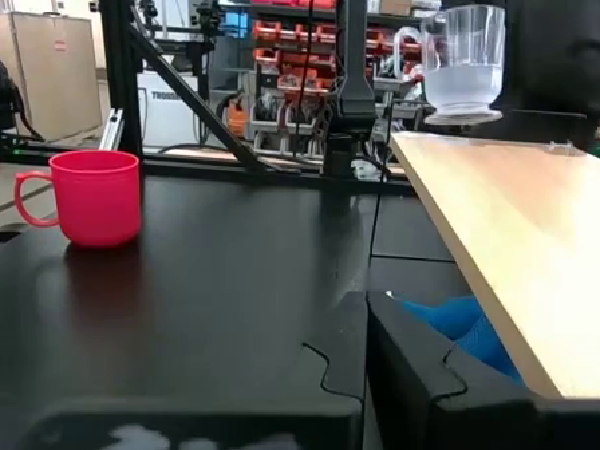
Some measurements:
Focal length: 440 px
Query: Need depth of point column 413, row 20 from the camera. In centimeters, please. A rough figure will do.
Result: 221cm
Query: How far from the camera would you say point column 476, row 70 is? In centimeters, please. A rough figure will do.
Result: 38cm
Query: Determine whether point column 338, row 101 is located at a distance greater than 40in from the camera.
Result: no
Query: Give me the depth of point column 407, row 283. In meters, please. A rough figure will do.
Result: 0.47m
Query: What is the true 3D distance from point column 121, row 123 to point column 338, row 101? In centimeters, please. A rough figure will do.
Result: 37cm
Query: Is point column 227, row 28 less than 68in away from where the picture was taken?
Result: no
